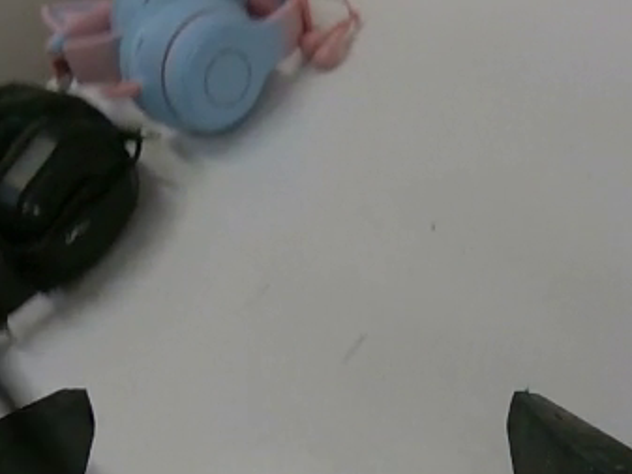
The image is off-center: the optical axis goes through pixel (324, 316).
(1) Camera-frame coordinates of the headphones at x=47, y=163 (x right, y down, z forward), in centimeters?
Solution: -14.3, -7.9, 37.8
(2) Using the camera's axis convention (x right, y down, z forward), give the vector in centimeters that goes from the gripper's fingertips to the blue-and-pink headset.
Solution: -6.7, -17.5, 25.4
